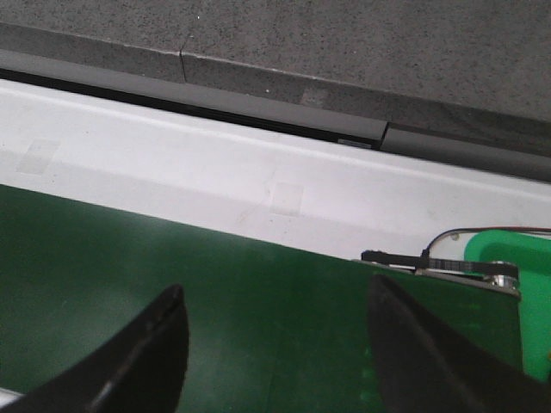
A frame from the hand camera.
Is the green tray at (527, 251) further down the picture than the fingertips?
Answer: no
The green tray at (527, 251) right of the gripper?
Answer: yes
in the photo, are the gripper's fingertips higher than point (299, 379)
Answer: yes
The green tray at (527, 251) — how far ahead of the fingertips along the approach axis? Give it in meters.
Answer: 0.230
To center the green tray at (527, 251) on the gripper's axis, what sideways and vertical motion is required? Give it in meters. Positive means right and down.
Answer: (0.220, 0.104)
